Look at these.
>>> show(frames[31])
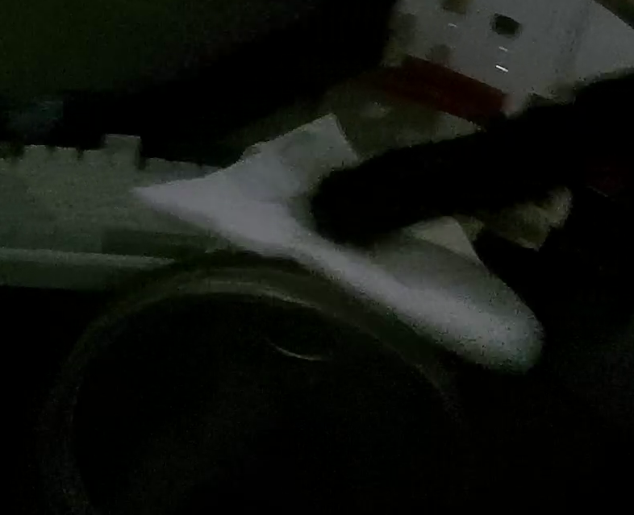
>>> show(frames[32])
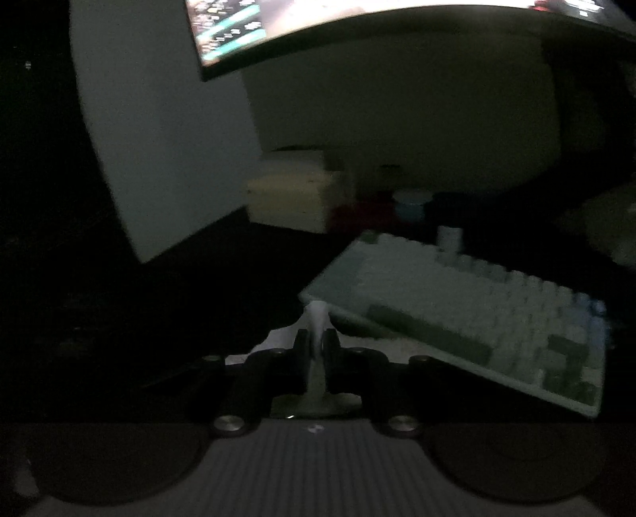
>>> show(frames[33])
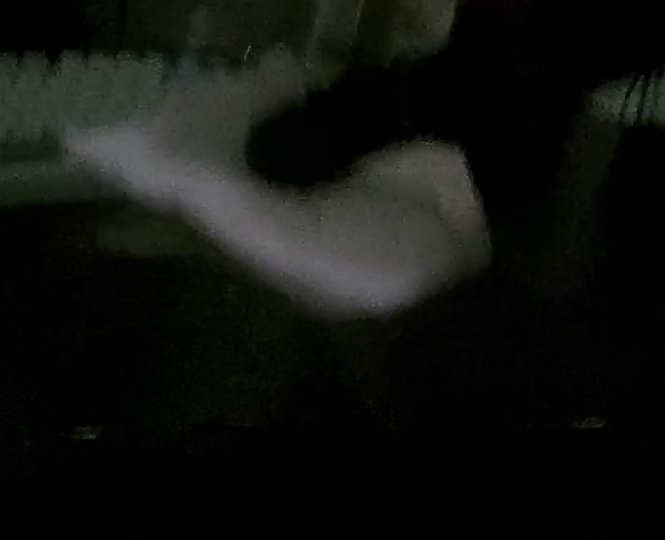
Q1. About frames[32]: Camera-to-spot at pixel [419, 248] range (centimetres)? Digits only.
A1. 32.2

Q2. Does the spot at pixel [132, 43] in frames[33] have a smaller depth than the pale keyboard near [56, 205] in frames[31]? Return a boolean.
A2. false

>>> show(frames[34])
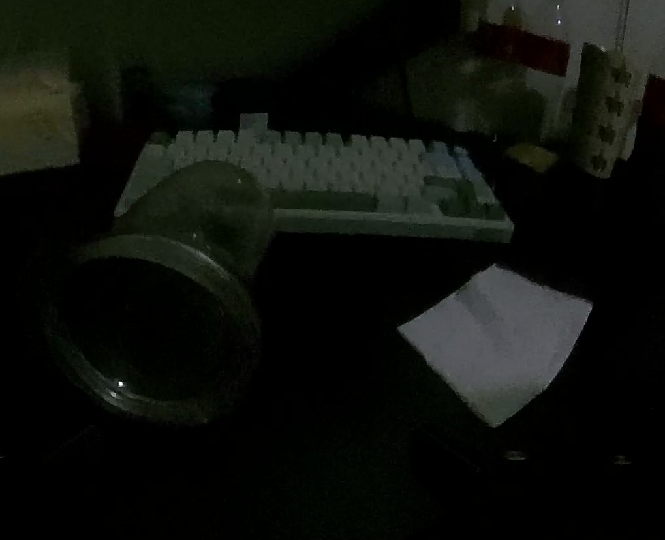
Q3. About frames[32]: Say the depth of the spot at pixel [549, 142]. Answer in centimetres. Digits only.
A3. 29.4

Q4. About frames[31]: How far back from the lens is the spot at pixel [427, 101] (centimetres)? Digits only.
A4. 60.0

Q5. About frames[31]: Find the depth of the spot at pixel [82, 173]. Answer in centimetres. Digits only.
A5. 33.5

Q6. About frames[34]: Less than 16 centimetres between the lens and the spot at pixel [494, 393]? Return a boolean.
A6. false

